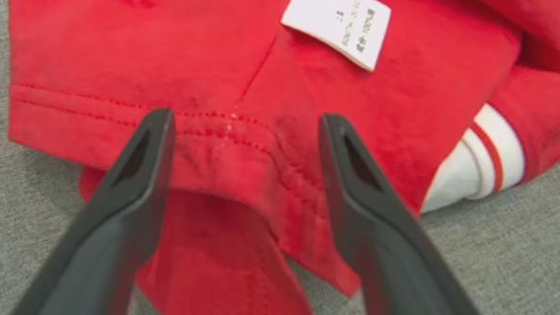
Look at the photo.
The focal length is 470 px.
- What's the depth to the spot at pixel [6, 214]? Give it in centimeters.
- 14.0 centimeters
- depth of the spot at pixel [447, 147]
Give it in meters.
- 0.146 meters
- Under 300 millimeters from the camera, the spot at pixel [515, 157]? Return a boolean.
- true
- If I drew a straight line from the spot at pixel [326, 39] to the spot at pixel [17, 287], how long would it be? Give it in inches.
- 4.8 inches
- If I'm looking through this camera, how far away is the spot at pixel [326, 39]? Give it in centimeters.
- 14.8 centimeters
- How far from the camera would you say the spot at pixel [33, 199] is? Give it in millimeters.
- 143 millimeters
